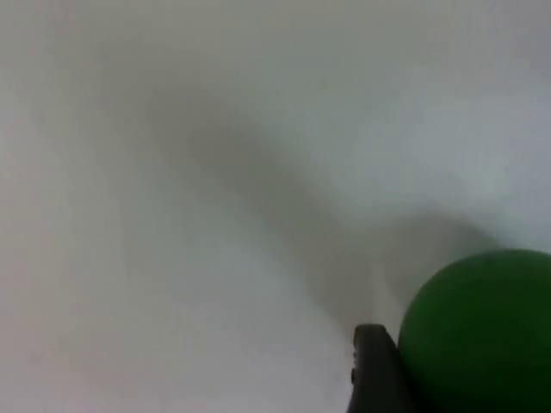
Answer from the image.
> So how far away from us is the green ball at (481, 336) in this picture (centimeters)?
The green ball at (481, 336) sits about 9.1 cm away.
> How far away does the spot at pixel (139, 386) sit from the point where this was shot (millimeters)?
Roughly 140 mm from the viewpoint.
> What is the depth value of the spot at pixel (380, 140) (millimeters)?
I'd say 124 mm.
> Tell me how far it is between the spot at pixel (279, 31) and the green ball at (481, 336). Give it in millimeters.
I get 77 mm.
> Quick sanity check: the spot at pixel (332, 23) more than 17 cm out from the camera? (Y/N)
N
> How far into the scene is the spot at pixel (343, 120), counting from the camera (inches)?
The depth is 4.9 in.
